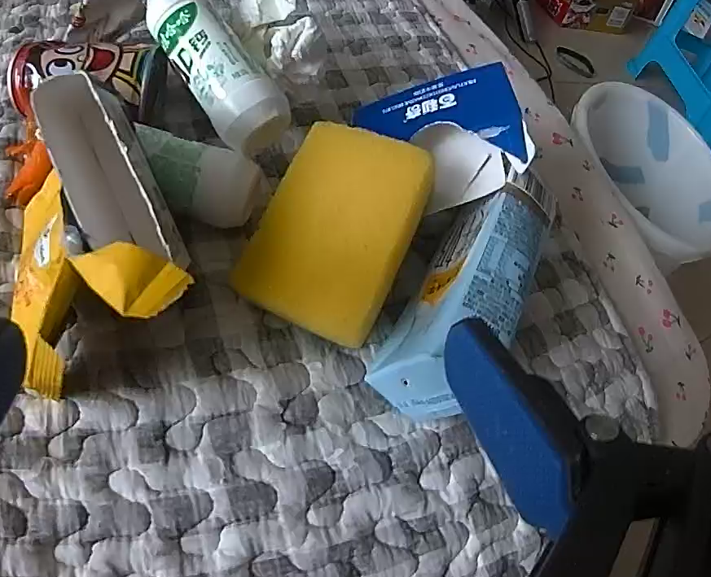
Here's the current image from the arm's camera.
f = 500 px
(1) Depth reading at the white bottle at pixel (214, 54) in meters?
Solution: Around 0.211 m.
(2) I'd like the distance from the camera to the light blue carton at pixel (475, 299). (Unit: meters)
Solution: Around 0.187 m.
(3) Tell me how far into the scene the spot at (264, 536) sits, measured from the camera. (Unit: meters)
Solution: Around 0.180 m.
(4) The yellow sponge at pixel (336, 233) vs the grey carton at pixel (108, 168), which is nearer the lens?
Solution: The grey carton.
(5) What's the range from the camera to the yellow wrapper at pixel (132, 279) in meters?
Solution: Around 0.121 m.
